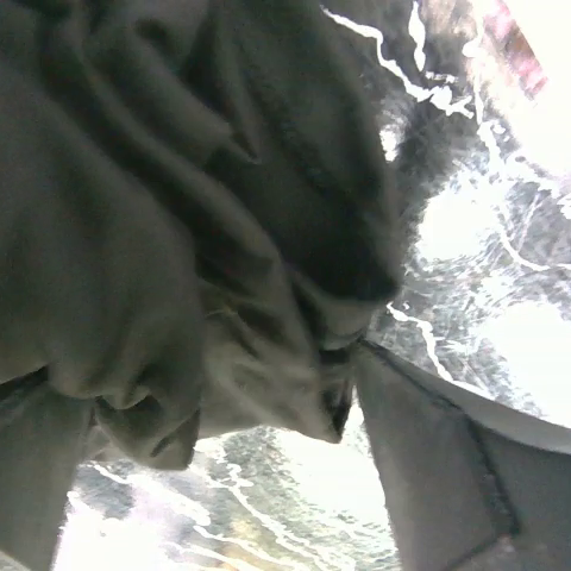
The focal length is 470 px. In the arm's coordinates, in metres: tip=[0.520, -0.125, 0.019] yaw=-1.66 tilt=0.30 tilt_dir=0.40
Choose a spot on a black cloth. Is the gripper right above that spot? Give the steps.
Black cloth: at (132, 199)
Where the gripper would land: (222, 351)
Offset right in the picture: about -0.018 m
Offset up in the picture: about 0.058 m
Picture right, in the arm's axes = (cos(yaw), sin(yaw)) = (cos(-1.66), sin(-1.66)) = (-0.089, -0.996)
Picture up, in the arm's axes = (-sin(yaw), cos(yaw)) = (0.996, -0.089)
Move = offset right * picture right + offset up * picture up = -0.018 * (-0.089, -0.996) + 0.058 * (0.996, -0.089) = (0.059, 0.013) m
Goal = tip + move = (0.520, -0.125) + (0.059, 0.013) = (0.579, -0.112) m
Distance to move = sqrt(0.059^2 + 0.013^2) = 0.060 m
Lined up (within 0.02 m)? 0.060 >= 0.02, so no
